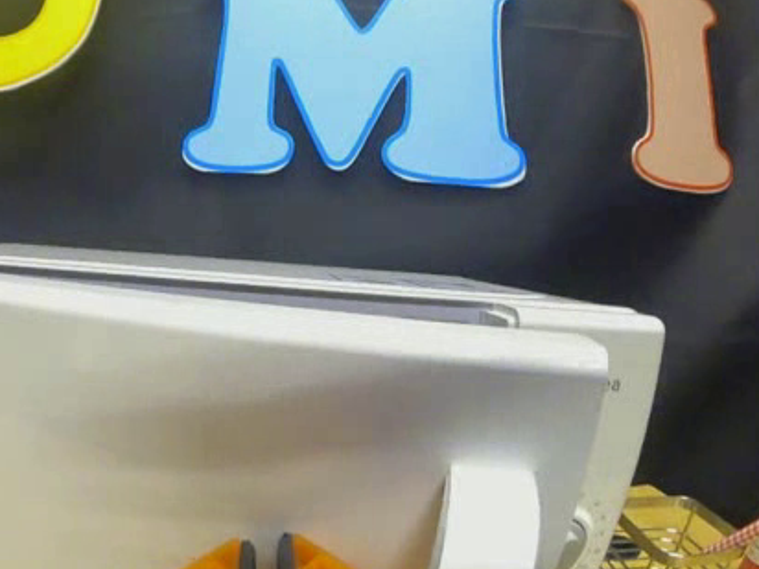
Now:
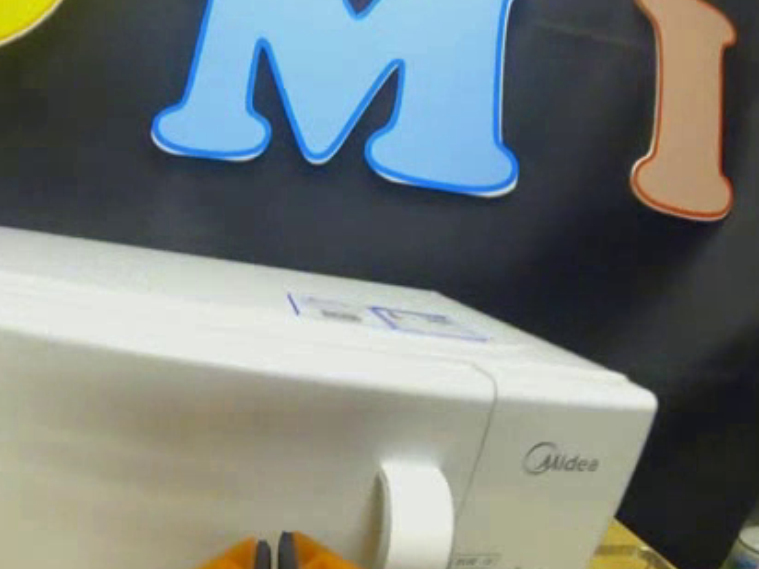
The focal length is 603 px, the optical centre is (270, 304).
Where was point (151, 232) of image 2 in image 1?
[192, 244]
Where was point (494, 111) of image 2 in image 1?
[498, 108]
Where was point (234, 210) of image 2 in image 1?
[268, 220]
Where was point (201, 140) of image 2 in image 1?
[229, 157]
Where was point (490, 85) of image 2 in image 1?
[492, 84]
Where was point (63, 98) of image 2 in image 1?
[97, 125]
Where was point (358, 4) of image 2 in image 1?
[361, 19]
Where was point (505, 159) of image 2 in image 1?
[513, 151]
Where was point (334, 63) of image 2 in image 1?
[345, 76]
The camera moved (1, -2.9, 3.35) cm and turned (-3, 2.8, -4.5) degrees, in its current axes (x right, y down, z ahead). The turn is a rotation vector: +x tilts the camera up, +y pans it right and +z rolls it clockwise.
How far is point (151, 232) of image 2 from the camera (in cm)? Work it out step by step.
Same point in image 1: (192, 244)
Lens distortion: too large to triangulate
Estimated depth: about 53.5 cm
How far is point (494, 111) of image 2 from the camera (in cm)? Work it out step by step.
Same point in image 1: (498, 108)
Lens distortion: too large to triangulate
Estimated depth: about 50.7 cm
